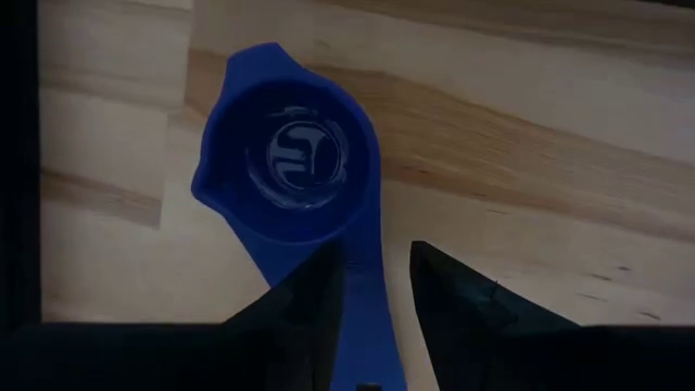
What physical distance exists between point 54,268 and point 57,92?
0.249ft

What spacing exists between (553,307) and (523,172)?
0.051m

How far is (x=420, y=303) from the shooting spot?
9.6 cm

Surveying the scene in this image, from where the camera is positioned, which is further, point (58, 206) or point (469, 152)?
point (58, 206)

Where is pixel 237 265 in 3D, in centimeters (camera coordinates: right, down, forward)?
(-4.5, 2.6, 14.0)

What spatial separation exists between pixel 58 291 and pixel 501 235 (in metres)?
0.189

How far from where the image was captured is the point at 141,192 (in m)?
0.139

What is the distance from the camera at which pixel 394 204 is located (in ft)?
0.412

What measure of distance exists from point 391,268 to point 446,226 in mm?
26

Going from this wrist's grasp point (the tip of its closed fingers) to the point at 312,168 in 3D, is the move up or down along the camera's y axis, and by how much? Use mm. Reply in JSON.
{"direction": "up", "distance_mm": 30}

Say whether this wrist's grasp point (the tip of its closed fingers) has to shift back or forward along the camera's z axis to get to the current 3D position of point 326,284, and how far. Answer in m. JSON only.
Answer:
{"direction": "back", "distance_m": 0.034}

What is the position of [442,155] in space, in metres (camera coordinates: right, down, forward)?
(0.031, -0.015, 0.119)

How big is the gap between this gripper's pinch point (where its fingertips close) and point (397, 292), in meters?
0.029

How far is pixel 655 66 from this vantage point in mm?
105

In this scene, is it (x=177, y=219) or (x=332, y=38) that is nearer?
(x=332, y=38)

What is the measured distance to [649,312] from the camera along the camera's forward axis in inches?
4.73

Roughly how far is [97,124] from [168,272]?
0.064 m

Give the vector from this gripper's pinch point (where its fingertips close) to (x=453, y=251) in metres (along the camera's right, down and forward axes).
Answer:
(0.027, 0.000, 0.016)

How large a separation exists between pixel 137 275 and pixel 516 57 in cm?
16.6

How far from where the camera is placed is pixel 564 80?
0.357 feet

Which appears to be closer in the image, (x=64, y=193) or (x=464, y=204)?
(x=464, y=204)

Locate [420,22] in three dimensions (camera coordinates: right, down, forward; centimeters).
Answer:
(2.3, -5.6, 11.1)

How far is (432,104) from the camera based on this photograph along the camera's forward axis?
4.58 inches

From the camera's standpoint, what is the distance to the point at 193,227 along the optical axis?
0.456 ft

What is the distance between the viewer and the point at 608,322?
12.3cm
